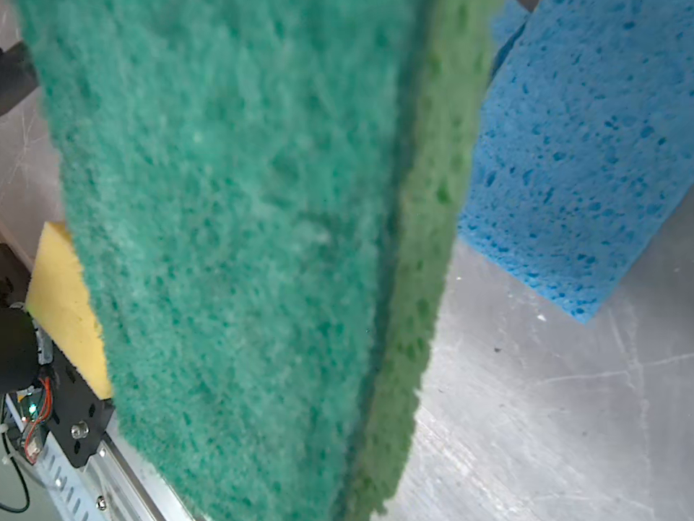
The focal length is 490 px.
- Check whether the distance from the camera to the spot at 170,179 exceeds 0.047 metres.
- yep
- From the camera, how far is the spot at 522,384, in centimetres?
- It's about 20.3 centimetres away.
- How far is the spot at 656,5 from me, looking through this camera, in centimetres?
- Estimated at 17.2 centimetres.
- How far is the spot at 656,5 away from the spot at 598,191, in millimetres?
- My estimate is 58 millimetres.
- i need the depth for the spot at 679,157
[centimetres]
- Looks like 16.6 centimetres.
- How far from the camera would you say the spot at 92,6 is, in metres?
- About 0.063 metres from the camera.
